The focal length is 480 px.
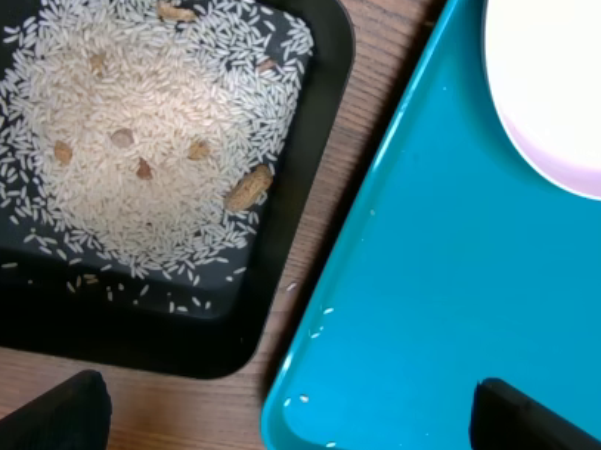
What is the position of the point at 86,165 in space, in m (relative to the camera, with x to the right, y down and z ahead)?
(-0.101, -0.028, 0.224)

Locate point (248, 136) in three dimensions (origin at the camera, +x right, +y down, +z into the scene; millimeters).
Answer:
(-25, -43, 233)

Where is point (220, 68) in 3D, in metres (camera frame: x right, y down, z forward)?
(-0.037, -0.072, 0.220)

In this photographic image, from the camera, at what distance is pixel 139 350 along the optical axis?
237 mm

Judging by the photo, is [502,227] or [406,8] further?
[502,227]

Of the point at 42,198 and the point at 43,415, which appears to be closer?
the point at 43,415

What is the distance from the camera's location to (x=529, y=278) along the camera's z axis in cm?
29.1

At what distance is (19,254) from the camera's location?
0.781 feet

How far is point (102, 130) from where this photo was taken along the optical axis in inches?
8.60

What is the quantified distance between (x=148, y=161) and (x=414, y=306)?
171mm

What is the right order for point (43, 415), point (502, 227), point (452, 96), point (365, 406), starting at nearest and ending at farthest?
point (43, 415) → point (452, 96) → point (502, 227) → point (365, 406)

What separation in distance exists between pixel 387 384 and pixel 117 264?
18.0cm

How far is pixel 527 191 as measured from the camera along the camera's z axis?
270 mm

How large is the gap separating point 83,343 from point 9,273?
5.5 centimetres

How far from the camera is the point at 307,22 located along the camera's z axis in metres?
0.22

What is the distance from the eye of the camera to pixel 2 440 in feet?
0.21

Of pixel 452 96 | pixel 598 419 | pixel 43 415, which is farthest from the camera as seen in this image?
pixel 598 419

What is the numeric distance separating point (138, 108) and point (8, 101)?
57 millimetres

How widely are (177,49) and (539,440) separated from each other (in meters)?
0.20

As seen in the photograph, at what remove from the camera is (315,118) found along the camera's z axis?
0.22 metres

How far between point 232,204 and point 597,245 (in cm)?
22.0

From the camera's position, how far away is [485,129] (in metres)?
0.25

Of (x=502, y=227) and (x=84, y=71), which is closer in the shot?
(x=84, y=71)
